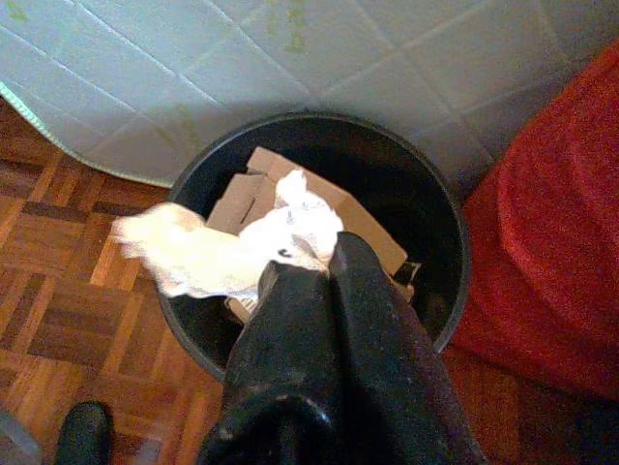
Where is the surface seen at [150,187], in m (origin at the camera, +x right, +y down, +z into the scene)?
(-0.305, -0.087, 0.748)

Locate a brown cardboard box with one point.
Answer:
[260, 190]

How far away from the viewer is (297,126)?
1.475 feet

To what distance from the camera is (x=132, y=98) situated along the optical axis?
0.50 meters

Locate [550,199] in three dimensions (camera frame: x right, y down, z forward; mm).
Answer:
(198, -27, 314)

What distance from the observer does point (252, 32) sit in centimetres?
37.4

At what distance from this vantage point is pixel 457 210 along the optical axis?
383 mm

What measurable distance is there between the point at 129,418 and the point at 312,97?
0.54 meters

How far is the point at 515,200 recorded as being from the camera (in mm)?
351

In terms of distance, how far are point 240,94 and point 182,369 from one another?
43.2cm

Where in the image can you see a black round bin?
(436, 228)

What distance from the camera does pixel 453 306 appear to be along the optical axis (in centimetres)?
34.8

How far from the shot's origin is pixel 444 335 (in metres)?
0.34

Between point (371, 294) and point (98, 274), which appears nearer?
point (371, 294)

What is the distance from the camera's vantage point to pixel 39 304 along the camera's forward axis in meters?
0.67

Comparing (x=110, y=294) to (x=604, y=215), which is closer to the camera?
(x=604, y=215)

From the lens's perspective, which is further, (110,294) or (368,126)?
(110,294)

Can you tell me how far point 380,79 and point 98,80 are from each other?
34.6cm

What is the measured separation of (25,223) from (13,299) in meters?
0.14

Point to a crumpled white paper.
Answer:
[208, 254]
